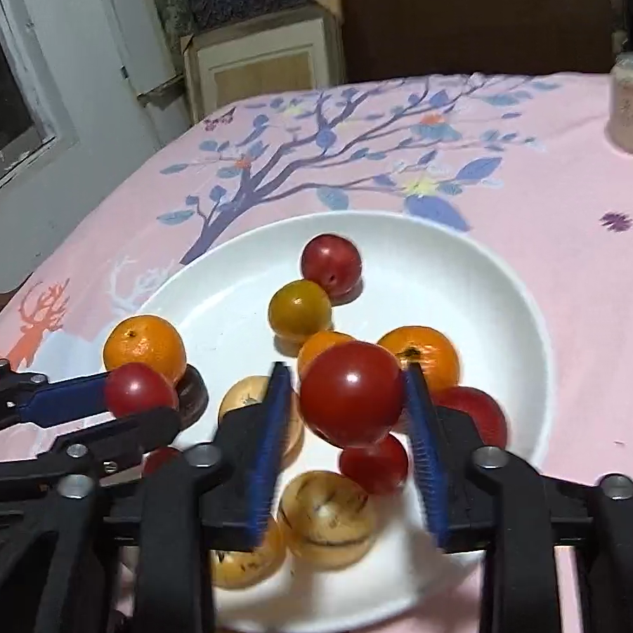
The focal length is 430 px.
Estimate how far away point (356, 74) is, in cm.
130.4
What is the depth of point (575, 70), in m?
1.045
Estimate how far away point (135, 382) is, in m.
0.159
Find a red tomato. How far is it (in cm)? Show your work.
Location: (352, 395)
Opposite edges: (343, 341), (361, 446)
Apparent size = √((361 − 343)² + (446 − 341)²) = 107 px
Physical size ≈ 3.0 cm
Distance = focal length × physical size / apparent size = 430 × 3.0 / 107 = 12.1 cm
